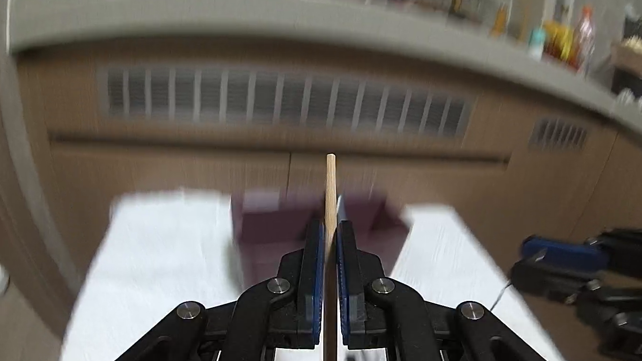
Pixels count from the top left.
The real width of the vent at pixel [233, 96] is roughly 7.1 centimetres.
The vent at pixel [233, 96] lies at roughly 38.1 centimetres from the camera.
